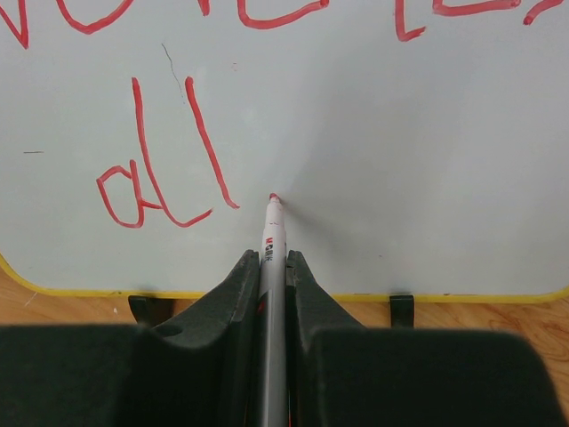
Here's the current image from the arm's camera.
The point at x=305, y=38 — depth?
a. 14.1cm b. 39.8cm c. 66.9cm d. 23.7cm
a.

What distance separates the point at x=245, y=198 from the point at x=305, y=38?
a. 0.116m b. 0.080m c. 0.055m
b.

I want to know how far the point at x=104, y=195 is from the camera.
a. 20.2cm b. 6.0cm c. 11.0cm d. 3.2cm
a.

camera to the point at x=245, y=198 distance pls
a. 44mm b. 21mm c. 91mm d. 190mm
d.

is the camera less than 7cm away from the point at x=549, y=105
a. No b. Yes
a.

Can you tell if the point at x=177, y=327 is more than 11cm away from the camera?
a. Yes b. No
b.

